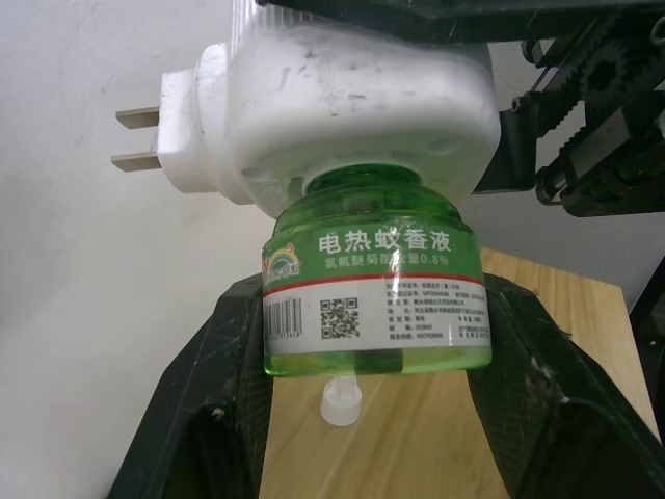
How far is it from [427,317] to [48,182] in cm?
16.4

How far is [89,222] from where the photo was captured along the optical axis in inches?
7.14

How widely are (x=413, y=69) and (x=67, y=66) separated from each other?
0.150m

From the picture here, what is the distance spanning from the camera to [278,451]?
0.259 metres

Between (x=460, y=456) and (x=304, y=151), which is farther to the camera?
(x=460, y=456)

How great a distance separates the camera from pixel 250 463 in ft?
0.205

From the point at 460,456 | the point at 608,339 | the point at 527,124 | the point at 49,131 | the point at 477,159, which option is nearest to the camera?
the point at 477,159

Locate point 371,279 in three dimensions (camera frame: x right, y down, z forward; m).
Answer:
(0.006, 0.005, 0.064)

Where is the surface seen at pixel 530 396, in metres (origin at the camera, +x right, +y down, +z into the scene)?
(0.030, 0.022, 0.062)

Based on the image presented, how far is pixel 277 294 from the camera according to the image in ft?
0.233

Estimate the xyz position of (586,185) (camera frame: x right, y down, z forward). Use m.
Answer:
(0.059, -0.015, 0.095)

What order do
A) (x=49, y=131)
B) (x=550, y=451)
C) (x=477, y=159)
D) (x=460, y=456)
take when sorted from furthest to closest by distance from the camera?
(x=460, y=456) → (x=49, y=131) → (x=477, y=159) → (x=550, y=451)

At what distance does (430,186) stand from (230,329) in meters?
0.048

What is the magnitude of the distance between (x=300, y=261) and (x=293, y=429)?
0.238 m

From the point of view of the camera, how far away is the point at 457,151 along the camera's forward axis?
0.249 feet

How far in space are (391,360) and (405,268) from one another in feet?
0.046

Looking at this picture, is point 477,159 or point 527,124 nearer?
point 477,159

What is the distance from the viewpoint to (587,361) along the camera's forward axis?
2.47 inches

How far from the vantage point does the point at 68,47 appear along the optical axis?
0.505 feet

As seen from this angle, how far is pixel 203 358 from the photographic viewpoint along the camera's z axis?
6.5 cm

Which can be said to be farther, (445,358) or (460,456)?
(460,456)

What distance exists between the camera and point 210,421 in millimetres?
58
